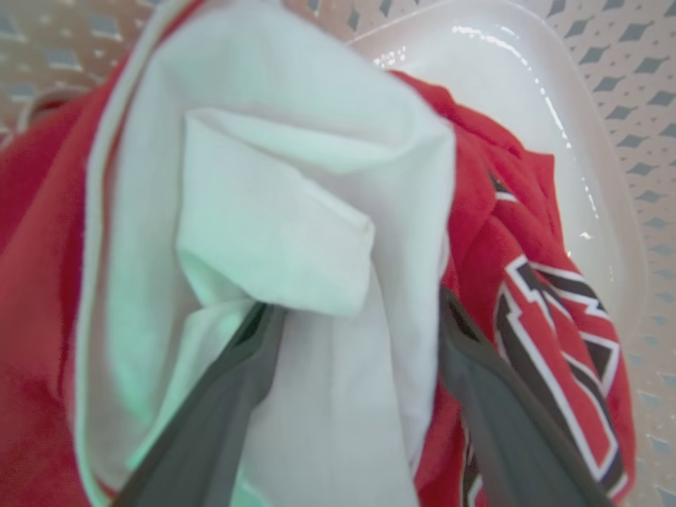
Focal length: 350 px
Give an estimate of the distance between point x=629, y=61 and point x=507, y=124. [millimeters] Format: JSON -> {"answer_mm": 52}
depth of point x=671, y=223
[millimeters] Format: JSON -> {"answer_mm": 125}
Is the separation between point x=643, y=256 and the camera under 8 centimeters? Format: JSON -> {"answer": false}
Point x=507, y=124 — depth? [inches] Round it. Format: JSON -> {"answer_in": 6}
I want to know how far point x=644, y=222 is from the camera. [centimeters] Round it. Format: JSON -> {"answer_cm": 14}
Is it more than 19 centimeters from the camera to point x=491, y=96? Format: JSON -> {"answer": false}
